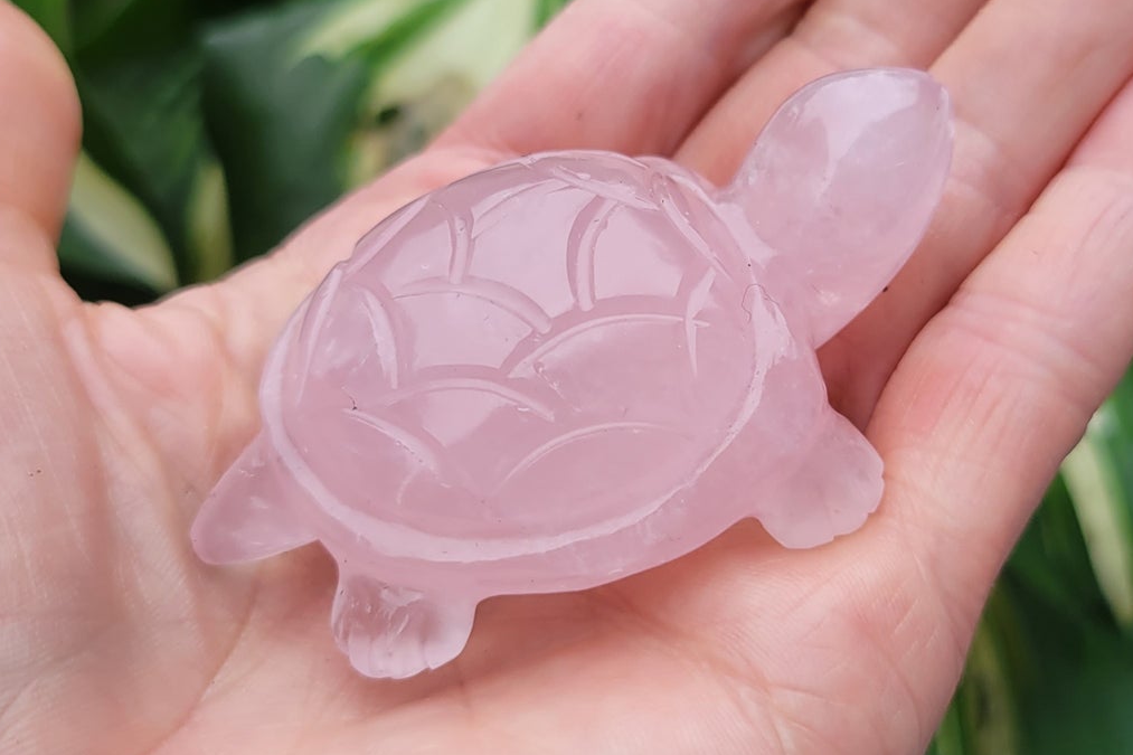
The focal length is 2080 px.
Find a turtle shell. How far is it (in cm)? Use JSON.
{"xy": [522, 359], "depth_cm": 17.8}
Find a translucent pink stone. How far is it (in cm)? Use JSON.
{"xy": [586, 373], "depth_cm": 17.8}
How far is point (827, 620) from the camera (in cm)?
17.6
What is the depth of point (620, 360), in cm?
18.0
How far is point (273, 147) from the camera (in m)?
0.220
